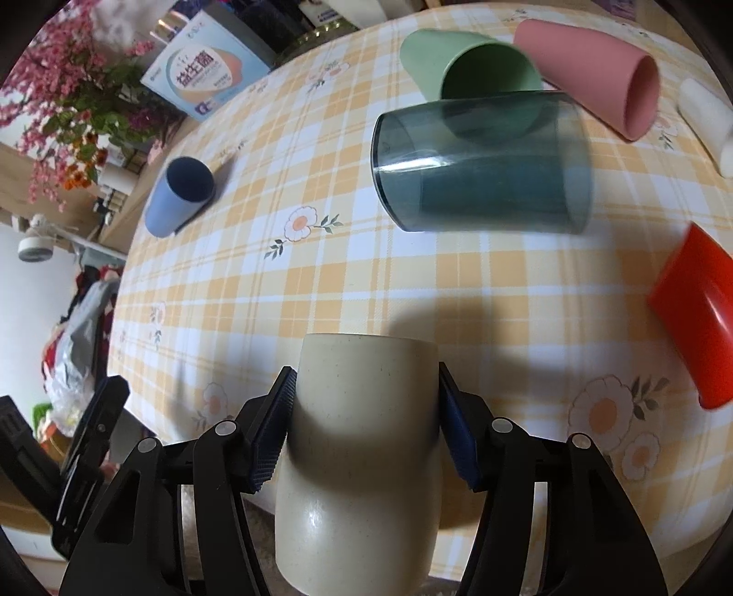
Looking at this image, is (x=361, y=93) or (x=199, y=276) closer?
(x=361, y=93)

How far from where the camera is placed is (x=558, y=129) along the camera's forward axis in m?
0.070

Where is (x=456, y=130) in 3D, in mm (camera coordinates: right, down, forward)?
(37, -68, 92)

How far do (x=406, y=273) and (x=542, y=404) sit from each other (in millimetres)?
100

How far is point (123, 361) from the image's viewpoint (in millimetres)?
350

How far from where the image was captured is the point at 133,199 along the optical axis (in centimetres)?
79.8

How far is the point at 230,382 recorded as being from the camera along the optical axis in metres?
0.202

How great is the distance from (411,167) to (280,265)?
13.1 centimetres

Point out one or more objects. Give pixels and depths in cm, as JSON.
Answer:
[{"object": "cream cup", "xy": [362, 436], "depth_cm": 7.9}, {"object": "checked table", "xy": [321, 284], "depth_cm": 18.2}]

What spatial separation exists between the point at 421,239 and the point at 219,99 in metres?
0.674

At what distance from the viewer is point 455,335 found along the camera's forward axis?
13.6cm

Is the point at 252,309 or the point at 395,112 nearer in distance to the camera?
the point at 395,112

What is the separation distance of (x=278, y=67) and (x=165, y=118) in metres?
0.603

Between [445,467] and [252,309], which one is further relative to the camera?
[252,309]

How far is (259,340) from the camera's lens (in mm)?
196

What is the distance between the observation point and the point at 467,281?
0.457 ft

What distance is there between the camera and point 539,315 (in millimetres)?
118

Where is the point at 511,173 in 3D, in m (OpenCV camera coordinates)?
(0.056, -0.050, 0.088)
